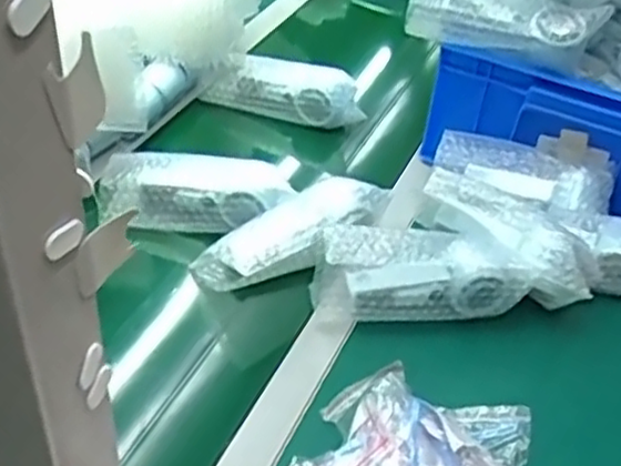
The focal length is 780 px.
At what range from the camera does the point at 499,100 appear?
2.813 feet

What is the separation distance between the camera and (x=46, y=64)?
219mm

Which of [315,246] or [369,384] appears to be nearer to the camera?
[369,384]

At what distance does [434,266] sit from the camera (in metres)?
0.73

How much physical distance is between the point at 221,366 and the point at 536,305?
1.016ft

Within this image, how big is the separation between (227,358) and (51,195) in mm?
517

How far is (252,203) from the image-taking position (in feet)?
2.67

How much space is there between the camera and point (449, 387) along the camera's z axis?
789 mm

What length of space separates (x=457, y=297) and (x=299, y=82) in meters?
0.38

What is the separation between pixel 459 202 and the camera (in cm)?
81.9

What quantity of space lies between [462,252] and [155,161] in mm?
348

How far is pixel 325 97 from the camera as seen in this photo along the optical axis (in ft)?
3.19

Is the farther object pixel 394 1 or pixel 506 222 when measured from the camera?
pixel 394 1

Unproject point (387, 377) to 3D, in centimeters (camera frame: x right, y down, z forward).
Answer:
(6.3, 11.9, 63.8)

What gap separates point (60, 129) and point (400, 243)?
1.720 ft

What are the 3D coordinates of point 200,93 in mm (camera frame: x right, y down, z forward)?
(-144, -182, 1020)

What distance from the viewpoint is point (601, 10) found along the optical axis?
787mm

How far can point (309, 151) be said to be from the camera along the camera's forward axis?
1039mm

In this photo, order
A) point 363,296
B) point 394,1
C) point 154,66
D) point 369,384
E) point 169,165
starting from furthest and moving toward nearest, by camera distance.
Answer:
1. point 394,1
2. point 154,66
3. point 169,165
4. point 363,296
5. point 369,384

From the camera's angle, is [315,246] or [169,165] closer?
[315,246]

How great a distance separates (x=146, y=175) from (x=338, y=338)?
286 mm

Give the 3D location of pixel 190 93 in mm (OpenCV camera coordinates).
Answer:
(-156, -181, 1014)

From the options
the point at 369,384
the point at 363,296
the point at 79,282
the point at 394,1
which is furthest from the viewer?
the point at 394,1
